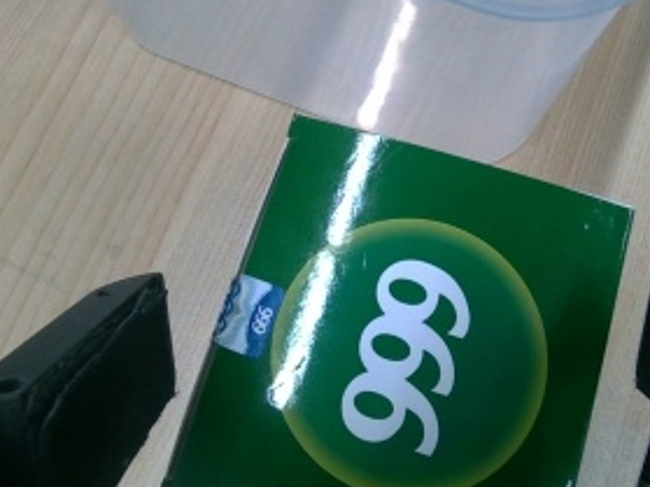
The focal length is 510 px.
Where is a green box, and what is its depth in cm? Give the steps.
Location: (387, 420)
Edge pixels: (221, 313), (588, 413)
Size in pixels = sqrt((588 - 221)^2 + (413 - 313)^2) = 380 px
Real size ≈ 7.5 cm
Depth = focal length * real size / size in pixels = 510 * 7.5 / 380 = 10.1 cm
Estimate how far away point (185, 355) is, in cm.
17.9
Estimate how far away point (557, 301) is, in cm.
10.1
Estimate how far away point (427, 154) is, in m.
0.107
